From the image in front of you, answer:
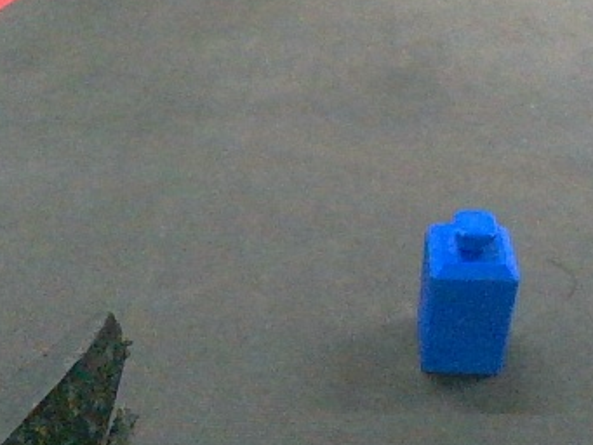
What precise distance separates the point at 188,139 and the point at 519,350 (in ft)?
1.165

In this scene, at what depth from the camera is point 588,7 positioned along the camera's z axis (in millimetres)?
977

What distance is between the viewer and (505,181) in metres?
0.561

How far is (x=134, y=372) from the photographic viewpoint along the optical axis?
40.1cm

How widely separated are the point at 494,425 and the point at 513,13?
74.0cm

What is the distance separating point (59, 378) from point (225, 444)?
28.6 centimetres

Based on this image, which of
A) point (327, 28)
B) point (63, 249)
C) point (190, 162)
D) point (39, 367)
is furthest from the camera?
point (327, 28)

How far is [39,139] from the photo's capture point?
63.8 centimetres

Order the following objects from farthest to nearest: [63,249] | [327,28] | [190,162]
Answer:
[327,28] > [190,162] > [63,249]

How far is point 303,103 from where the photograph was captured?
69.6 cm

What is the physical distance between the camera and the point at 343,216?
52.2cm

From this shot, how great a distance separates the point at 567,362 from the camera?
0.390m

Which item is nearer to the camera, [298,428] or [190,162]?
[298,428]

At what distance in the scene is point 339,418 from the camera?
36.7 cm

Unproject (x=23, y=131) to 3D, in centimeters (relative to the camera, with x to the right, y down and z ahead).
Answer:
(-24.2, -8.2, 65.3)

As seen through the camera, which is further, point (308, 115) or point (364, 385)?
point (308, 115)

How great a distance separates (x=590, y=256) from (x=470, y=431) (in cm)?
18.3

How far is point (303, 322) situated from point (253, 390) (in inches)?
2.27

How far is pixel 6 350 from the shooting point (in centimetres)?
41.9

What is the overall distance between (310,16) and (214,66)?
20.8 cm

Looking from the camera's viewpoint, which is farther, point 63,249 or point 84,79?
point 84,79

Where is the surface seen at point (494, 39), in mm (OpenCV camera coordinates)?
(249, -231, 855)

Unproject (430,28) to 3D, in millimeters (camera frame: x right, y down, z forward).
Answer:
(173, -251, 886)
